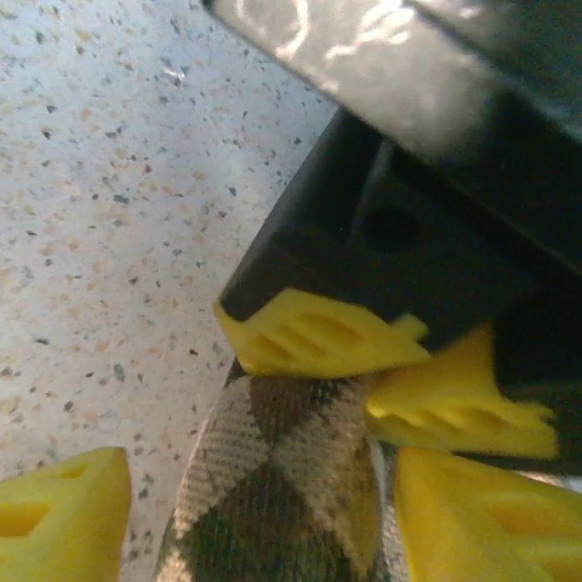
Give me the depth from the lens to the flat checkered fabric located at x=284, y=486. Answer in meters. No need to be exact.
0.09 m.

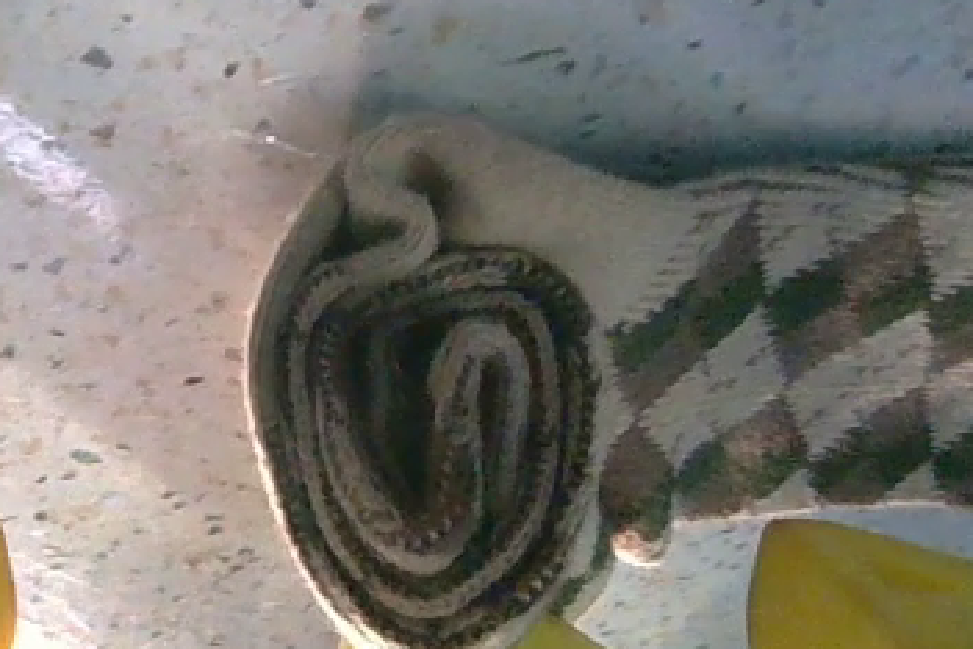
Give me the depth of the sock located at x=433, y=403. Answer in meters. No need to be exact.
0.13 m.

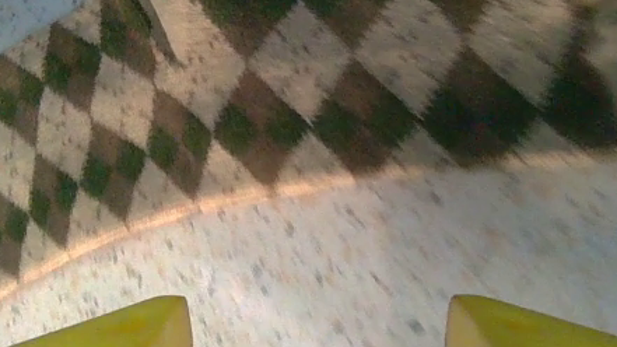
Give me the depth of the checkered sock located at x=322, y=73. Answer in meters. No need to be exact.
0.15 m.

